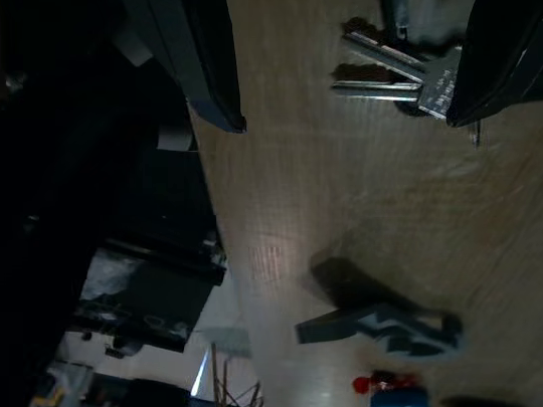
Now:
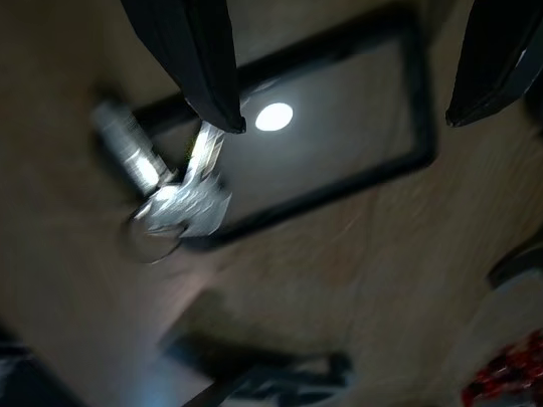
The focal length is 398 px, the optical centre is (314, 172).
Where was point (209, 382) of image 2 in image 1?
[334, 308]
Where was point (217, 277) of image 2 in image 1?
[382, 210]
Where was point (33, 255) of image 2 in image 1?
[256, 154]
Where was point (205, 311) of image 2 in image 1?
[360, 239]
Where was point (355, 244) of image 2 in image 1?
[517, 209]
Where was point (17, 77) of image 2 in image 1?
[311, 2]
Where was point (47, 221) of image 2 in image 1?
[278, 127]
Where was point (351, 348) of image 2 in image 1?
[468, 314]
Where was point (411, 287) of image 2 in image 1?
out of view
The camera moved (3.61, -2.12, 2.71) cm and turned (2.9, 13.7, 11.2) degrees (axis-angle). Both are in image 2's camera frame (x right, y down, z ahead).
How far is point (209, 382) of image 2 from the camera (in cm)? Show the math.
Same point in image 1: (334, 308)
Lens distortion: small
With the camera's turn undone = (334, 308) rotated by (-2.9, -13.7, -11.2) degrees = (267, 335)
Parallax in x = 267 − 209 = 58 px
Pixels from centre = 267 − 314 = -47 px
Depth = (focal length × move right − pixels from centre × move ahead) / parallax = (398 × 3.61 − (-47) × 2.71) / 58 = (1436.78 − (-127.37)) / 58 = 1564.15 / 58 = 27.0 cm
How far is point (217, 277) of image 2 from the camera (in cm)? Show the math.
Same point in image 1: (382, 210)
Lens distortion: small
With the camera's turn undone = (382, 210) rotated by (-2.9, -13.7, -11.2) degrees = (295, 225)
Parallax in x = 295 − 217 = 78 px
Pixels from centre = 295 − 314 = -19 px
Depth = (focal length × move right − pixels from centre × move ahead) / parallax = (398 × 3.61 − (-19) × 2.71) / 78 = (1436.78 − (-51.49)) / 78 = 1488.27 / 78 = 19.1 cm
